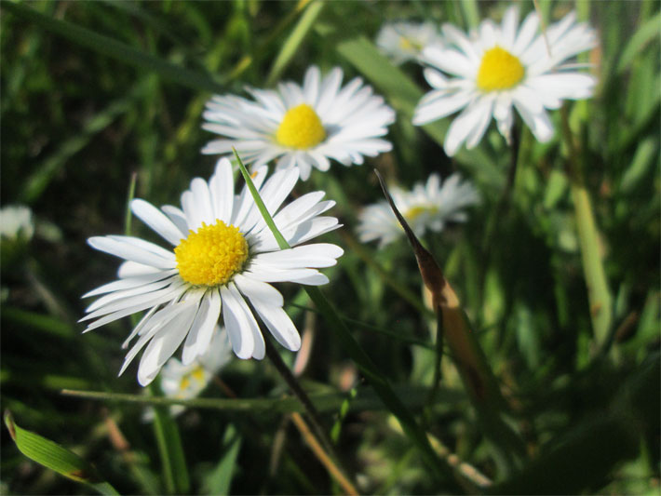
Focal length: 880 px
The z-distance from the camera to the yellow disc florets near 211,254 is 7.7cm.
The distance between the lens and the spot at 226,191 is 8.1cm.
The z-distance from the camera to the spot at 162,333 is 7.3cm.
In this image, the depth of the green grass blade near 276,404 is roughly 8.4cm.
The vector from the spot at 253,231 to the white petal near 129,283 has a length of 1.2cm.
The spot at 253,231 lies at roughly 8.0cm from the camera.
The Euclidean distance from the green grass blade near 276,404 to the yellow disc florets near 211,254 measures 1.7cm.
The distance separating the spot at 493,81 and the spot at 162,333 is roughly 4.8cm.
